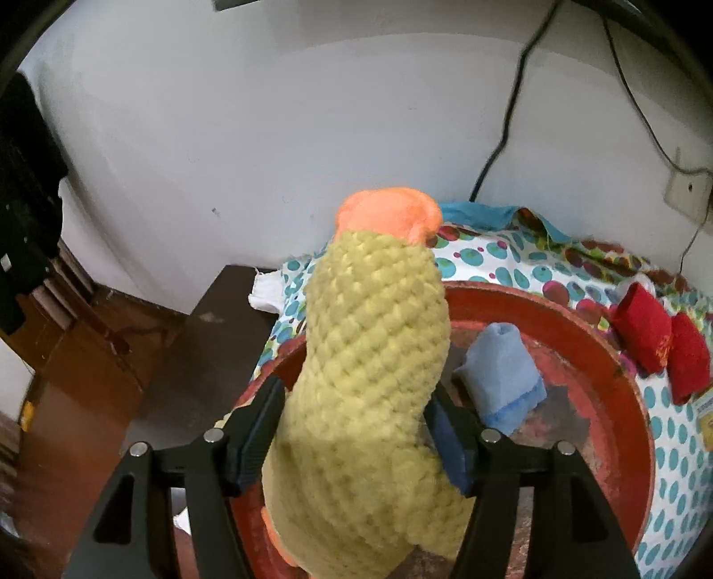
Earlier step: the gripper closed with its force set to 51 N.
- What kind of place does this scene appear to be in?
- It is indoors, in a room with a plain pale wall and a brown floor.
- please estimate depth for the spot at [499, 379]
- Somewhere near 14.7 centimetres.
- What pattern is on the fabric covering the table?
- It has many colored dots on a white background.
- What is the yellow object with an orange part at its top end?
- A plush toy
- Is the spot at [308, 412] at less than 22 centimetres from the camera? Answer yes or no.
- yes
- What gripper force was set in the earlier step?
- 51 N
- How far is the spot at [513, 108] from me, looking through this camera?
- 18.2 centimetres or so.
